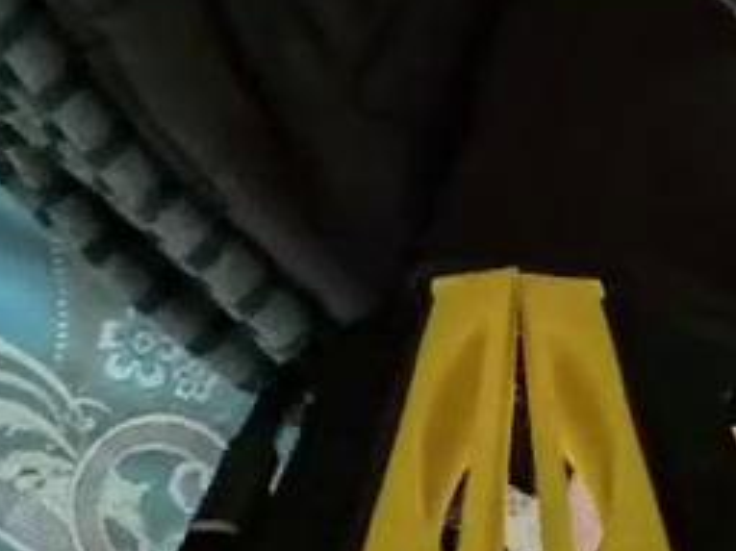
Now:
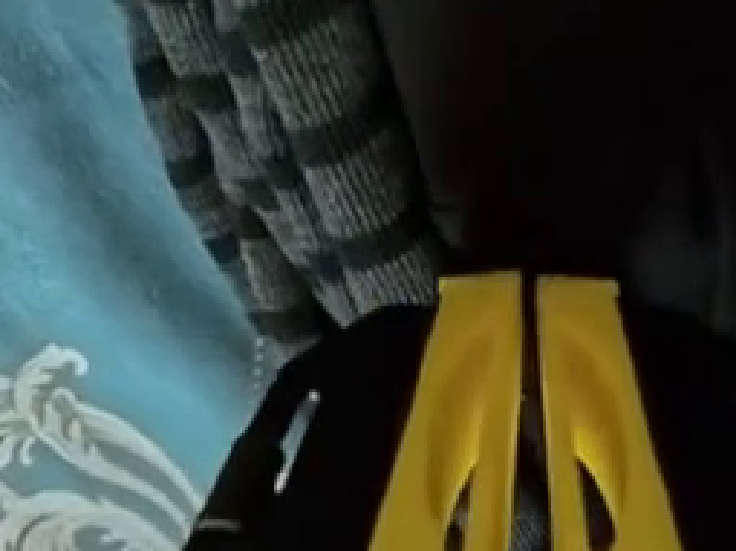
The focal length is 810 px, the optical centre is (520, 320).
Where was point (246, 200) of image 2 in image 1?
out of view
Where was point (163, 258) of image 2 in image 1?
out of view
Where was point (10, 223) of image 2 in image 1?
out of view
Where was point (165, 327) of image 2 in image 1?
out of view
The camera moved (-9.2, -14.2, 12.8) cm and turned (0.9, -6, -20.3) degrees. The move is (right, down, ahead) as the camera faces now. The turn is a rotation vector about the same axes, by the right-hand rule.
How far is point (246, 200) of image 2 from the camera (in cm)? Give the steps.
In image 1: out of view, so can't triangulate
Depth by eye ~ 27.6 cm
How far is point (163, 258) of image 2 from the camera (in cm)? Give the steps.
In image 1: out of view, so can't triangulate
Depth by eye ~ 32.5 cm
